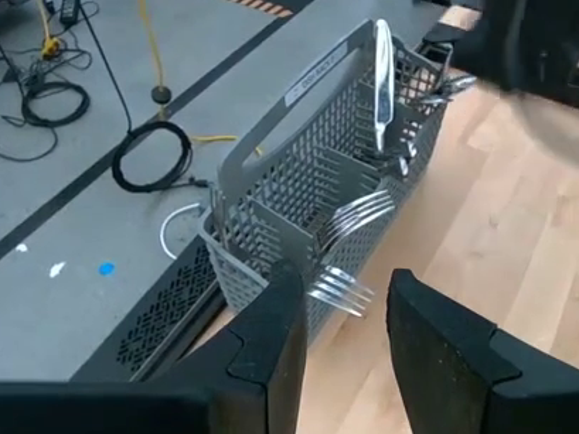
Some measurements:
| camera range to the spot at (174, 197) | 1649 mm |
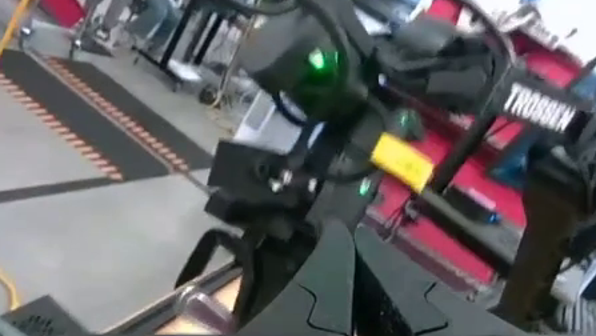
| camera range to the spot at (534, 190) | 475 mm |
